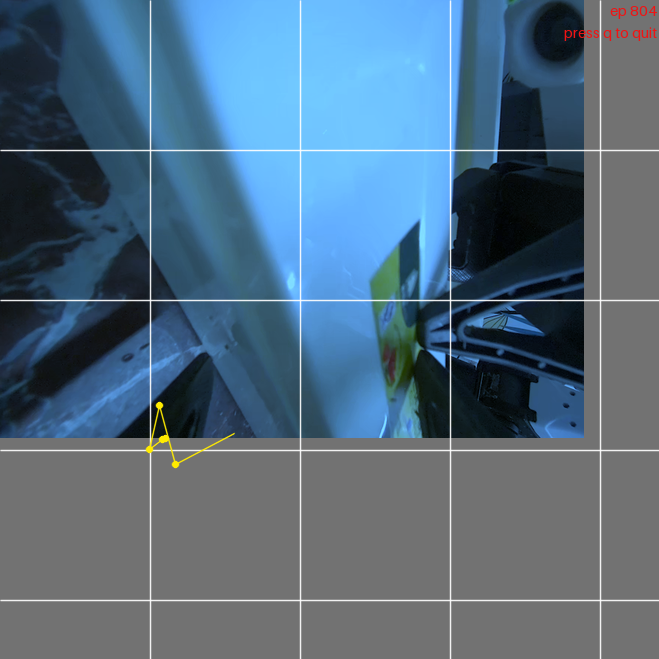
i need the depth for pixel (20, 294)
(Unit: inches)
3.2 inches.

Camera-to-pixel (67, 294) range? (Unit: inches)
3.5 inches.

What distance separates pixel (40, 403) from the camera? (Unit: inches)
3.4 inches.

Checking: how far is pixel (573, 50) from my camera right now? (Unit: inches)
2.8 inches.

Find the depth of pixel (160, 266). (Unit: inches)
4.1 inches.

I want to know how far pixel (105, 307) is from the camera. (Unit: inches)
3.8 inches.

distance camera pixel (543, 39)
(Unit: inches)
3.0 inches.

